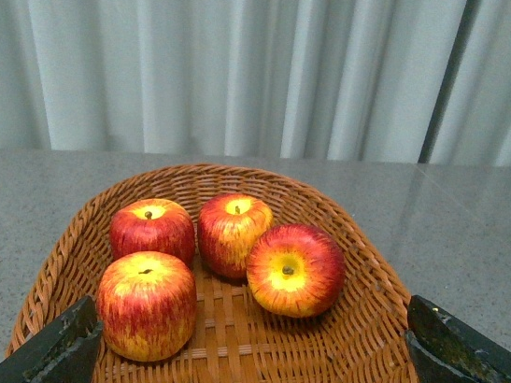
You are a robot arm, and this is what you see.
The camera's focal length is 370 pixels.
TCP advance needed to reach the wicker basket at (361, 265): 151 mm
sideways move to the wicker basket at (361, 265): 105 mm right
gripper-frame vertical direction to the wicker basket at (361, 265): down
